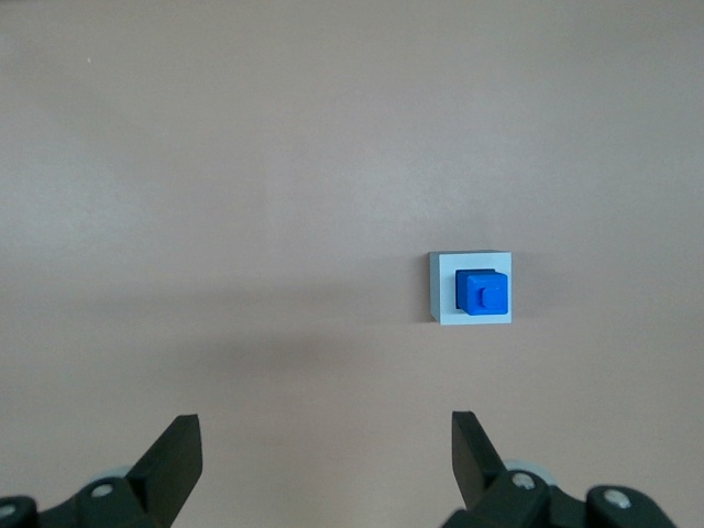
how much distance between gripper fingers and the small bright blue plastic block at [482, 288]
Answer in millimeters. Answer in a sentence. The distance separating the small bright blue plastic block at [482, 288] from the fingertips is 353 millimetres.
